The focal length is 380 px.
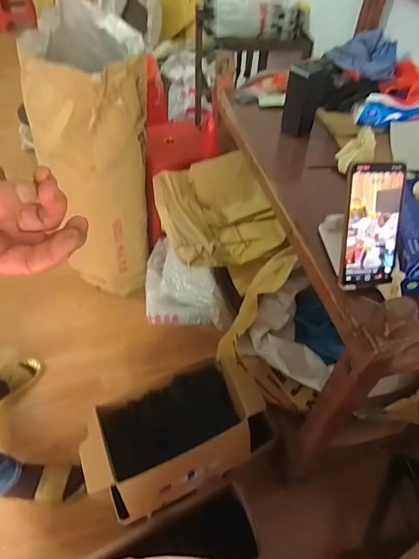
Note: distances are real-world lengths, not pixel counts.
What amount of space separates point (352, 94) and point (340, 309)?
604 millimetres

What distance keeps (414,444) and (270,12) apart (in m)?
1.437

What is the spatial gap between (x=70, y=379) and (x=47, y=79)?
2.808 feet

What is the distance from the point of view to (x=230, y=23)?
4.073 feet

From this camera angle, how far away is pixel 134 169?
1.160 m

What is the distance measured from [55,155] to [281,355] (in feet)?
2.428

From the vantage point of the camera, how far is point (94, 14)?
1.218 m

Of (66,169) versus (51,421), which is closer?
(66,169)

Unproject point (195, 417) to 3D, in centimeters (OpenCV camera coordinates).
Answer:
(-2.3, 24.7, 69.8)

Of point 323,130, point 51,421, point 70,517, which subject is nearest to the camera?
point 323,130

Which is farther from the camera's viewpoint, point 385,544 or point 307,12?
point 307,12

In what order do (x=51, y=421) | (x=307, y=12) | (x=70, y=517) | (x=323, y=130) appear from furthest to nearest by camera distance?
(x=307, y=12)
(x=51, y=421)
(x=70, y=517)
(x=323, y=130)

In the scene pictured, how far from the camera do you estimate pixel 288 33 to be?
4.350 feet

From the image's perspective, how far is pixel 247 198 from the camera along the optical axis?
103.9cm

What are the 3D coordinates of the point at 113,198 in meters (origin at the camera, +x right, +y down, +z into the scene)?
(-0.285, -0.247, 1.175)

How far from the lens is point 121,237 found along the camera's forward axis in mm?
1287

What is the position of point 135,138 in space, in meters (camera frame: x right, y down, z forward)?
(-0.208, -0.405, 1.112)

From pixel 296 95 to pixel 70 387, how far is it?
3.458ft

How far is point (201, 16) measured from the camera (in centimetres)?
135.8

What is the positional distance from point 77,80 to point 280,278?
0.629 meters

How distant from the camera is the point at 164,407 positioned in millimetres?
724

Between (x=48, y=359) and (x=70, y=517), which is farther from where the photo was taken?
(x=48, y=359)

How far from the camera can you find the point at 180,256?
100.7cm
